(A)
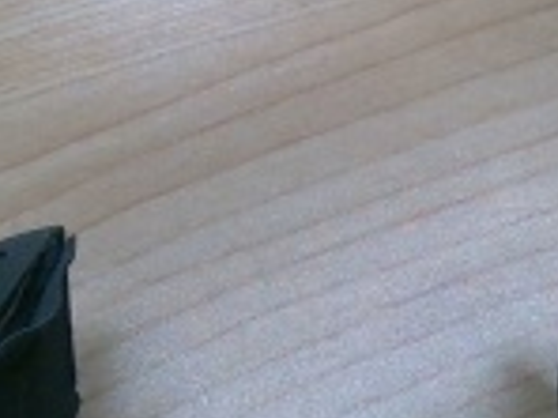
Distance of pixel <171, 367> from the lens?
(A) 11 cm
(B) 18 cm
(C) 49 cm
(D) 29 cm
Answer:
(A) 11 cm
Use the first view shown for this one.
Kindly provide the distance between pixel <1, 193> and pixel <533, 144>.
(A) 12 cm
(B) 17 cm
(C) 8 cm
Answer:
(C) 8 cm
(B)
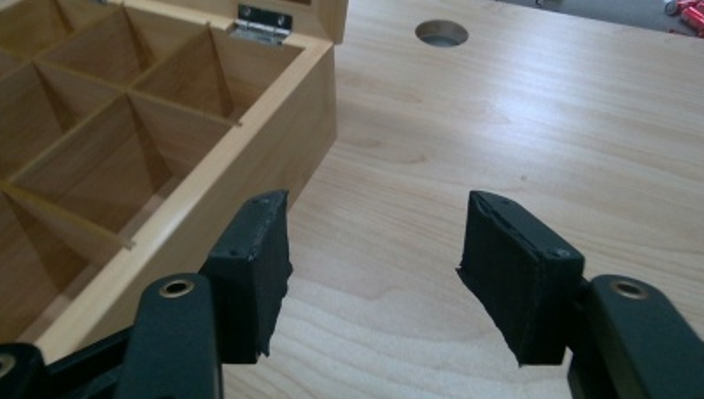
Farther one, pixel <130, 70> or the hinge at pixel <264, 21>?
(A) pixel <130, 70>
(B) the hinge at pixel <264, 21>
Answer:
(A) pixel <130, 70>
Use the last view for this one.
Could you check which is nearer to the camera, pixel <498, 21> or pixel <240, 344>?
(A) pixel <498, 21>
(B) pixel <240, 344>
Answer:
(B) pixel <240, 344>
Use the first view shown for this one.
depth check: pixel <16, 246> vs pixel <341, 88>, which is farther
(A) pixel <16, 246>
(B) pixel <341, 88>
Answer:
(B) pixel <341, 88>
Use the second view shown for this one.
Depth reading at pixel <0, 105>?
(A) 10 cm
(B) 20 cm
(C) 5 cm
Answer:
(B) 20 cm
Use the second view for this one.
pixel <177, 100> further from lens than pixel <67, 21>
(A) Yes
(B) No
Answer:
(B) No
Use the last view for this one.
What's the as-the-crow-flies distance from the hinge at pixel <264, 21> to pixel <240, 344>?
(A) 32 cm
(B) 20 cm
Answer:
(B) 20 cm
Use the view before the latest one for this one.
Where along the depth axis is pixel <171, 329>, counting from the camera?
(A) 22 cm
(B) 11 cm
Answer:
(B) 11 cm
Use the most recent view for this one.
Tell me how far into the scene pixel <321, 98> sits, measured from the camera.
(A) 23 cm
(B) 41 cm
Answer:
(A) 23 cm
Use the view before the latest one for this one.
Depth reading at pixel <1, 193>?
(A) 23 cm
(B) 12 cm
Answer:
(B) 12 cm
